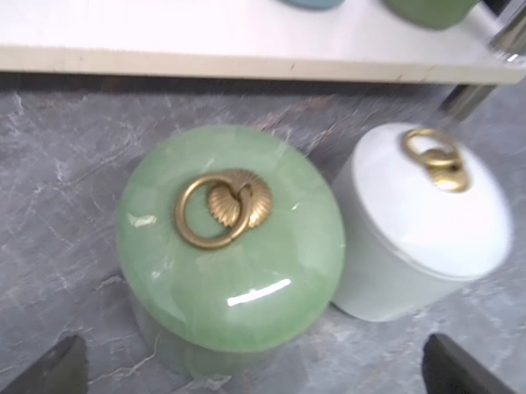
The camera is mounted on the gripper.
vertical offset of the white canister at (x=420, y=195) from the tool axis in the end effector's frame? -> Offset is 0.013 meters up.
find the forward offset of the tall green tea canister at (x=230, y=227) from the fingertips along the gripper's pointing direction -> Something like 0.022 meters.
how far to strafe and how far to raise or lower to aim at the tall green tea canister at (x=230, y=227) -> 0.005 meters to the left and 0.024 meters up, then it's aligned.
Relative to the gripper, how far over to the left or right is the white canister at (x=420, y=195)? -> Roughly 0.071 meters to the right.
Give me the depth of the white canister at (x=420, y=195). -> I'd say 0.140 meters.
